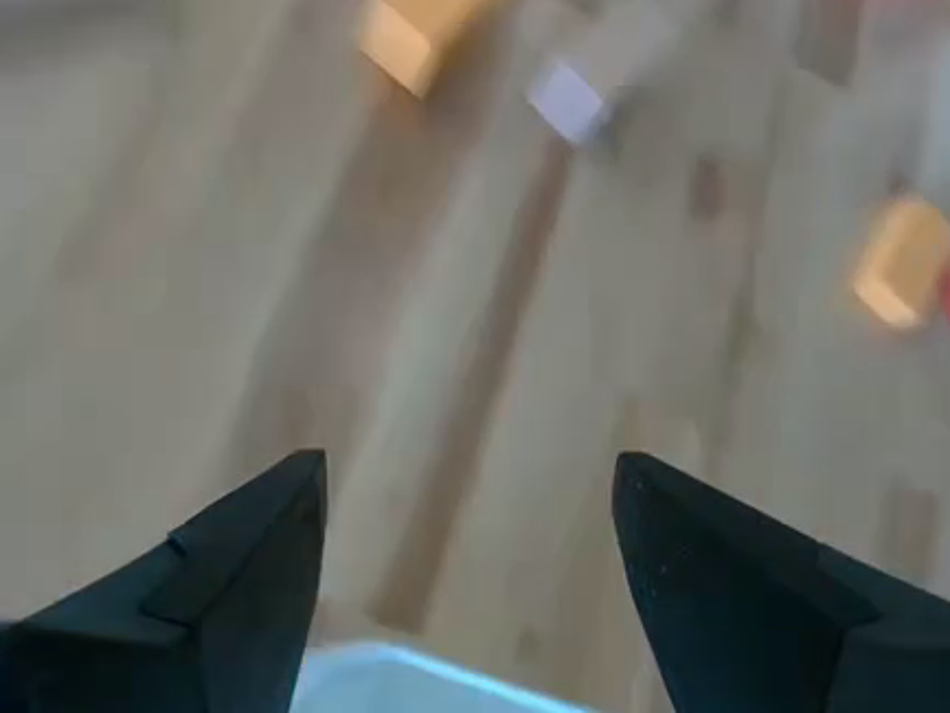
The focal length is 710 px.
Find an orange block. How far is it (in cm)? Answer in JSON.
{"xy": [911, 249], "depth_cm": 33.3}
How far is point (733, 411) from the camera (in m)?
0.299
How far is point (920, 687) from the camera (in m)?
0.052
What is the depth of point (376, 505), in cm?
24.4
